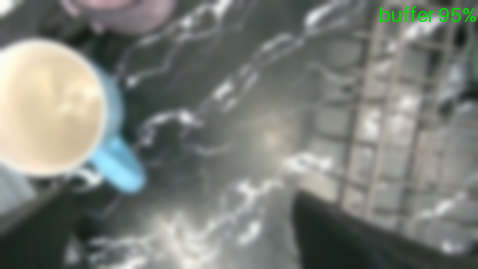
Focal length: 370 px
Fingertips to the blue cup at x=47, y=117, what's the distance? 193 millimeters
